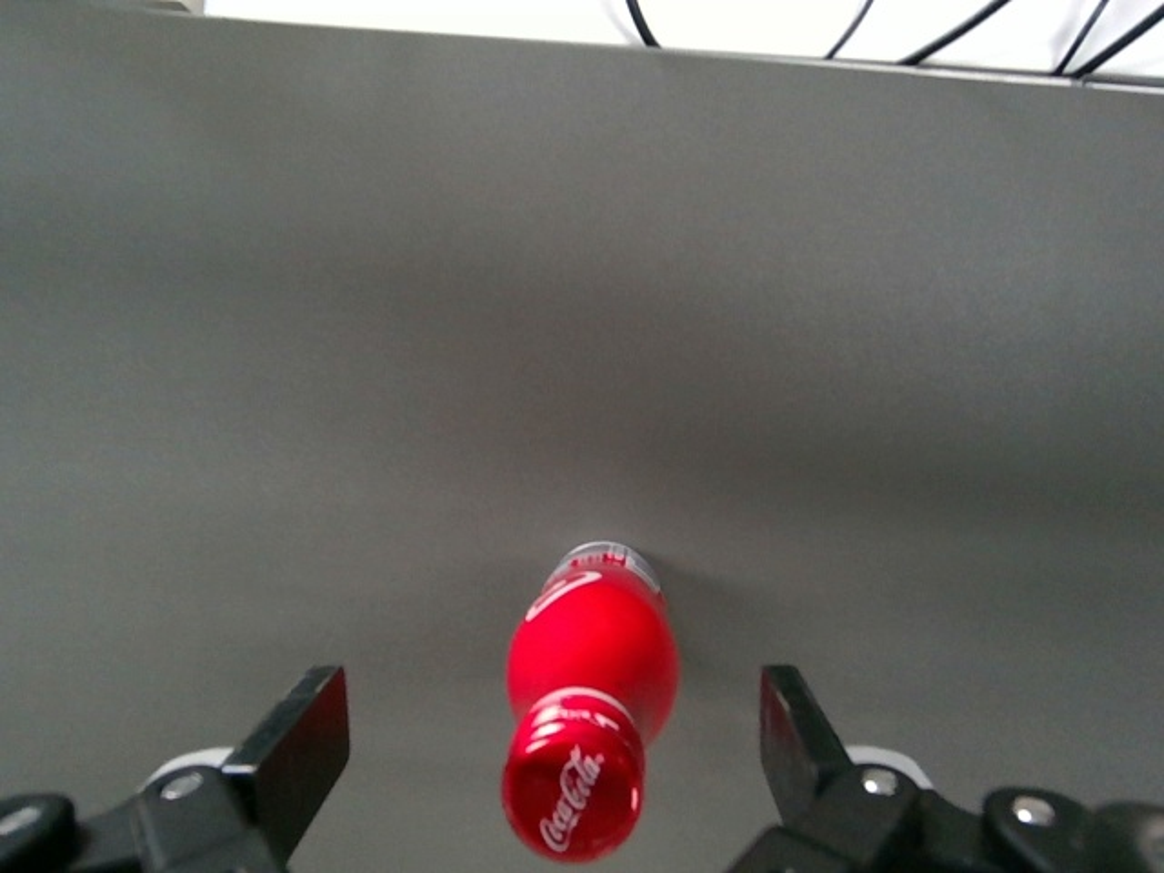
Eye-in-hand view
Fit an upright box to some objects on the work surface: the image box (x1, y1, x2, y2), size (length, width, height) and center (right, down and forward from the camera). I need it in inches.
1. red Coca-Cola bottle: [502, 542, 678, 862], [1.8, 1.6, 7.3], [0.2, 2.4, 8.8] in

